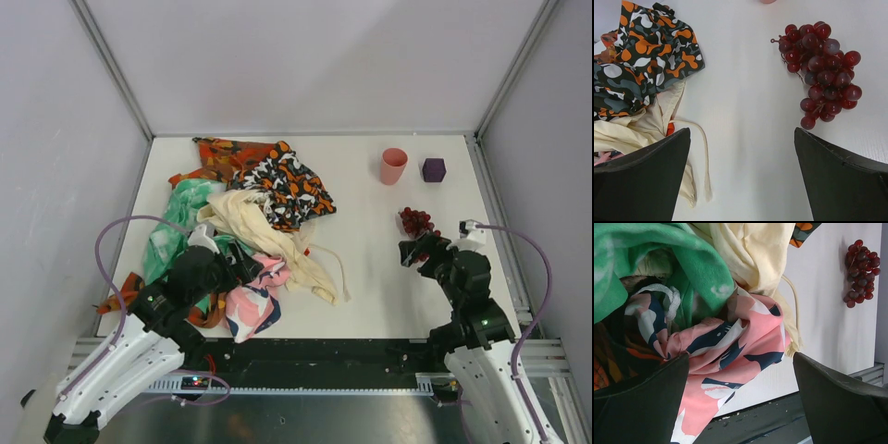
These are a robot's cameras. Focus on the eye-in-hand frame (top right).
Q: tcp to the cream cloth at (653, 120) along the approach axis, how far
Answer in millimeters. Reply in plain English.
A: Measured along the approach axis, the fingertips are short of the cream cloth at (653, 120) by 167 mm.
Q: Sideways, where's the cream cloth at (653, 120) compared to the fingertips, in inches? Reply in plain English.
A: For the fingers to line up with the cream cloth at (653, 120), the hand should shift 8.3 in to the left.
